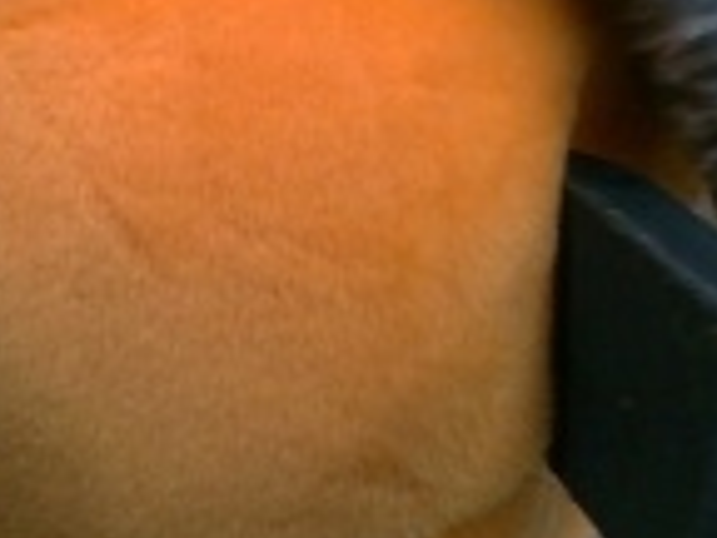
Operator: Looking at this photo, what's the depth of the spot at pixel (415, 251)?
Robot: approx. 8.3 cm
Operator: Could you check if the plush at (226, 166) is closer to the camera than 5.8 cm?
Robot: no
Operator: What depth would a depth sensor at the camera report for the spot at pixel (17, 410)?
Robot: approx. 7.9 cm
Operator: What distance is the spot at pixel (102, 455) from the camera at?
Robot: approx. 8.0 cm
